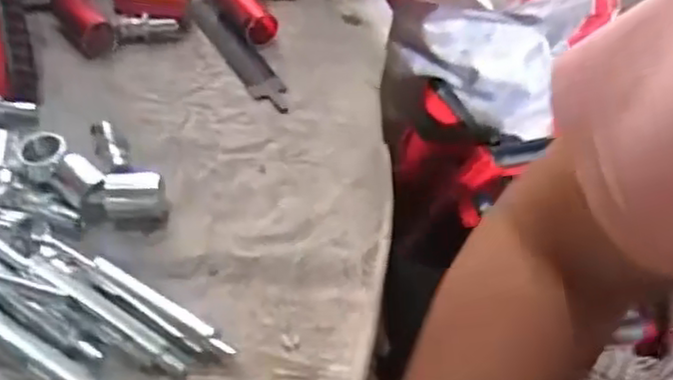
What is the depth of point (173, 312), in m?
0.379
